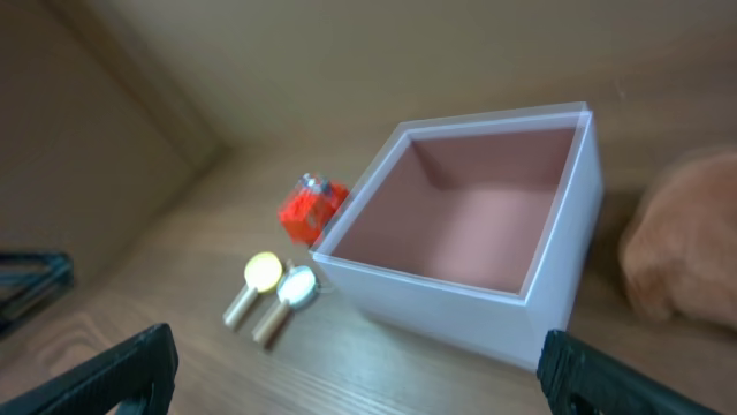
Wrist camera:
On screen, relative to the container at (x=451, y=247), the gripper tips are lower.
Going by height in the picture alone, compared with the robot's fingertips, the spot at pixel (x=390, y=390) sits lower.
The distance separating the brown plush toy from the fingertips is 22.4 cm.
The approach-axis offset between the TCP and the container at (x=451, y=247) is 26.8 cm.
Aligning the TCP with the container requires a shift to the right.
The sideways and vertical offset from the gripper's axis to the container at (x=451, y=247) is 8.9 cm to the right and 13.1 cm down.
